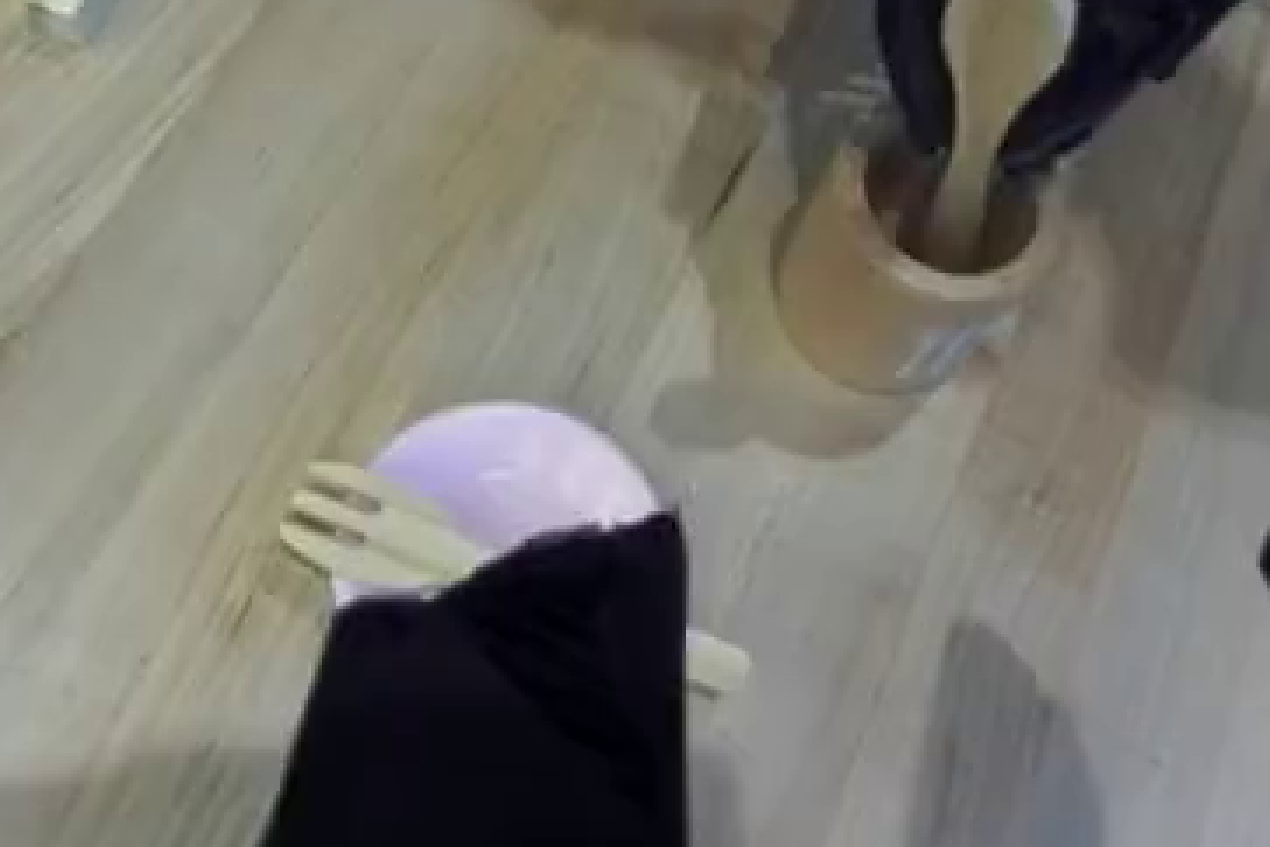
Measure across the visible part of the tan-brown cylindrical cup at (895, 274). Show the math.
True size: about 6.2 cm
Endpoints: (787, 245), (1016, 308)
Size in pixels = sqrt((1016 - 787)^2 + (308 - 245)^2) = 238 px
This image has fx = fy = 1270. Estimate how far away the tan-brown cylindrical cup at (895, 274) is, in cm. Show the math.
Distance = focal length * true size / size in pixels = 1270 * 6.2 / 238 = 33.1 cm
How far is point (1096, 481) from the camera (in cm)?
35.2
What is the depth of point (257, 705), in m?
0.29
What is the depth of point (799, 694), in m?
0.32
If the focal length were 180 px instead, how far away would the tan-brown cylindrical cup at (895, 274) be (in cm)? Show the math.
Distance = focal length * true size / size in pixels = 180 * 6.2 / 238 = 4.7 cm
